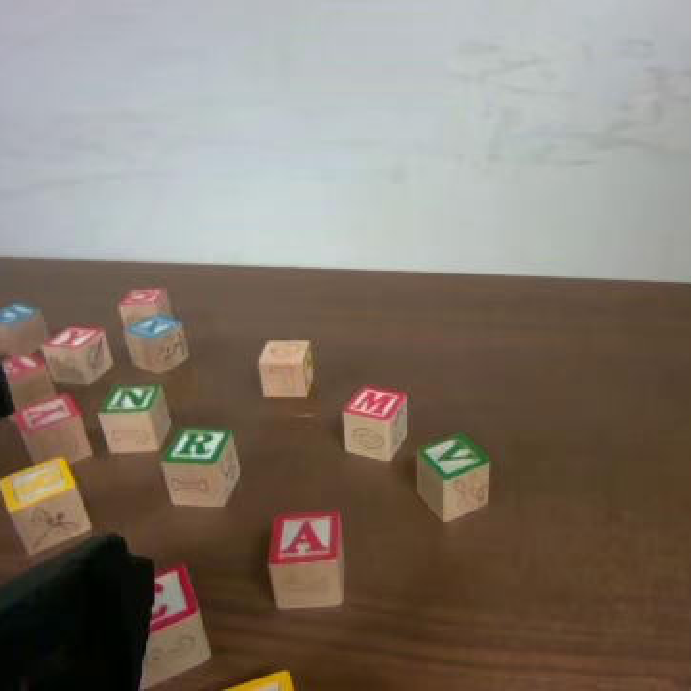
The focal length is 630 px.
1. Tell me how far the end effector's fingertips are from the block located at (x=304, y=549). (in millimeters)
200
2. How much do the fingers need to go left or right to get in line with the cube located at (x=453, y=463), in millimeters? Use signs: + is right.
7
3. Tool tip moves 400 millimeters along its heading. Still short of the cube located at (x=453, y=463) afterwards? Yes or no?
no
